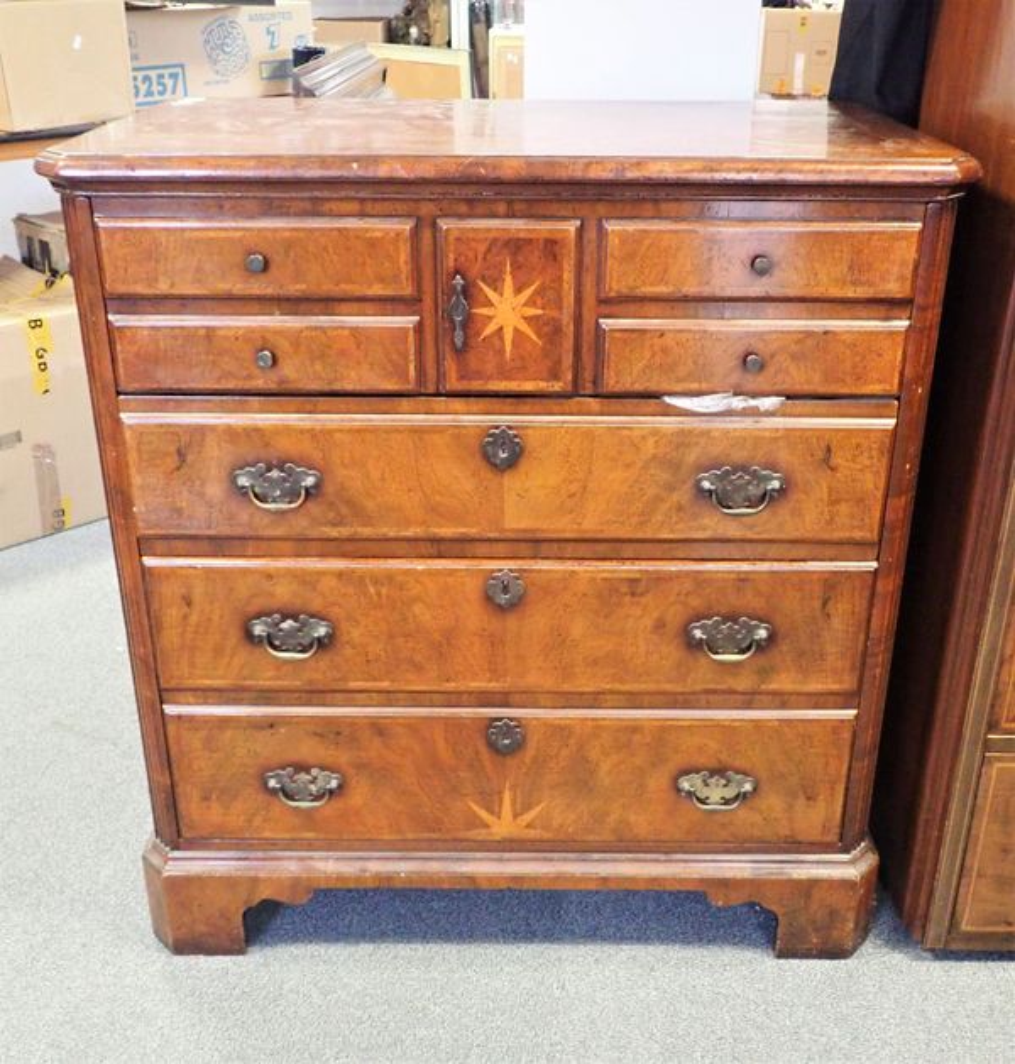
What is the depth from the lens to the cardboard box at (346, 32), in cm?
478.5
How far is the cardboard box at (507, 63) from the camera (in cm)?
422.7
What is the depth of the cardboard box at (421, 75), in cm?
444.1
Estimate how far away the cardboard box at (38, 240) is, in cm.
284.9
